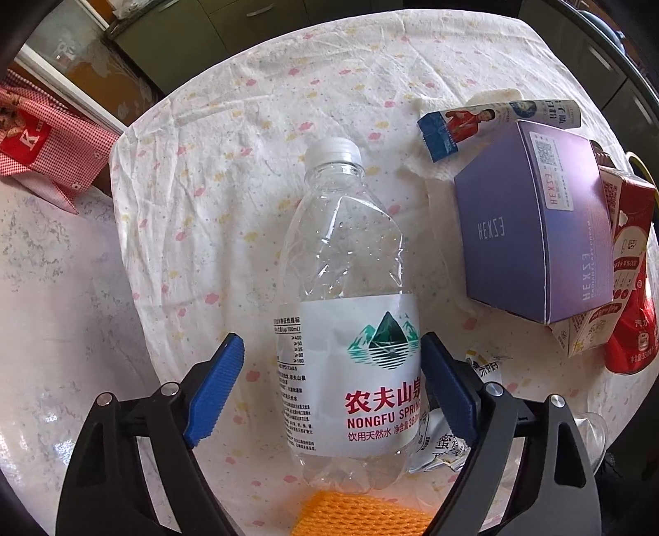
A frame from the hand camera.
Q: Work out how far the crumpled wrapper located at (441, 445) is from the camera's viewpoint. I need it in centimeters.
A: 9.7
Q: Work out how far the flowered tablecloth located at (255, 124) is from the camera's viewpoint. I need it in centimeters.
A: 17.9
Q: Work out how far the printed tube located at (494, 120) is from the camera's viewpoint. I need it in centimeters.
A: 11.0
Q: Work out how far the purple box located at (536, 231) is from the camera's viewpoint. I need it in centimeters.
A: 6.6
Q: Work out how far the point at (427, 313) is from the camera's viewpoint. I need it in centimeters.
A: 14.2
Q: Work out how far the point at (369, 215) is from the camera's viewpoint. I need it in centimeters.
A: 10.8
